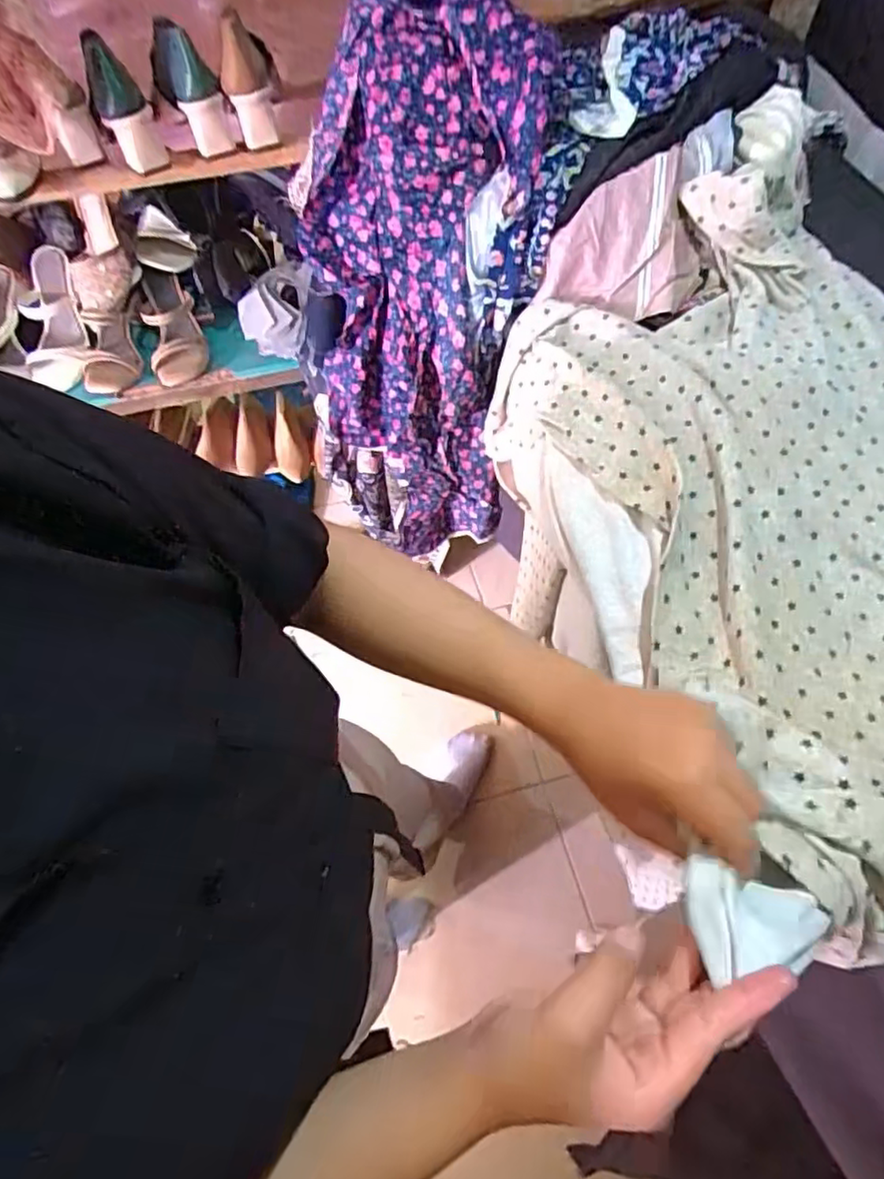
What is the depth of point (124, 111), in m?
0.782
